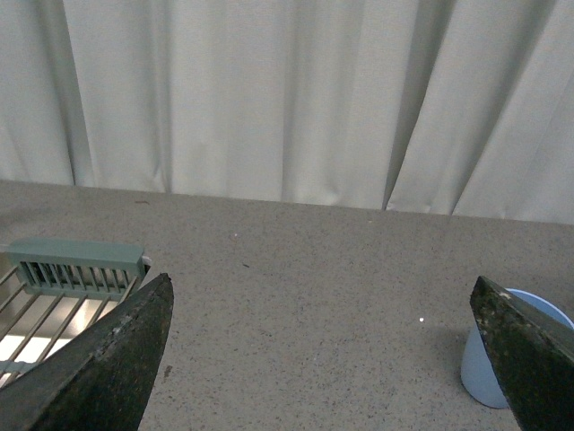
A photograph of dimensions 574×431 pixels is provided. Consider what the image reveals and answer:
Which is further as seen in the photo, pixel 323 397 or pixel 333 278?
pixel 333 278

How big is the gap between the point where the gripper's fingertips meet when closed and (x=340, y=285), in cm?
40.0

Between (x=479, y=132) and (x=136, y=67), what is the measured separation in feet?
1.81

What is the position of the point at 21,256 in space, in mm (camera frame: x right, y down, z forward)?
(-356, 47, 477)

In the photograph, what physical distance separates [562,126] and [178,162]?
24.86 inches

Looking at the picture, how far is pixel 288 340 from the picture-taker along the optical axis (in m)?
0.41

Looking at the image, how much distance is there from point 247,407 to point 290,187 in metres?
0.39

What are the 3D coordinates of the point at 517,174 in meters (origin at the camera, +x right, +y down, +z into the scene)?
(0.389, -0.078, 0.599)

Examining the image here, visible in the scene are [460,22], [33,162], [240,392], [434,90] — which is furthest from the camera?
[33,162]

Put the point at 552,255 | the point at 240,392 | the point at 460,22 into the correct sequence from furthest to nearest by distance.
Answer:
1. the point at 552,255
2. the point at 460,22
3. the point at 240,392

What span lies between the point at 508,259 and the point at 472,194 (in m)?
0.13

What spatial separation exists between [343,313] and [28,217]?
20.58 inches

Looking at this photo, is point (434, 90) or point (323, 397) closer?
point (323, 397)

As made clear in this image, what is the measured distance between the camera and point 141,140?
2.015 ft

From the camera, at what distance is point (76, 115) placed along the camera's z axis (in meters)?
0.61

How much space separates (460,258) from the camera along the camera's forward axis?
56.1 centimetres

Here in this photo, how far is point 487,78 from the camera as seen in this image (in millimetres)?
528

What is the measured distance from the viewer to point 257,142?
590 millimetres

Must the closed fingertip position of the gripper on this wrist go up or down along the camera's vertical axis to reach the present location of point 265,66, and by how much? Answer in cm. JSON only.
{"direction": "up", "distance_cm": 24.4}

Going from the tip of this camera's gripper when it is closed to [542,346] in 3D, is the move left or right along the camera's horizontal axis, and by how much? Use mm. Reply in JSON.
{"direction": "right", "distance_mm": 43}

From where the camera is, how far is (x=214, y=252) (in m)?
0.53

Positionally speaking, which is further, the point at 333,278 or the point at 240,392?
the point at 333,278

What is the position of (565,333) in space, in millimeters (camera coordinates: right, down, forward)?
(59, 24, 75)

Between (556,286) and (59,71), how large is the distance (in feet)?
2.73

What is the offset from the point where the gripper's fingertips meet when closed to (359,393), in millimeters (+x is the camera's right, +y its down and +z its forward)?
(64, 157, 261)

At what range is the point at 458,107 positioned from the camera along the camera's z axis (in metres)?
0.54

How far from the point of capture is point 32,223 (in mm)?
569
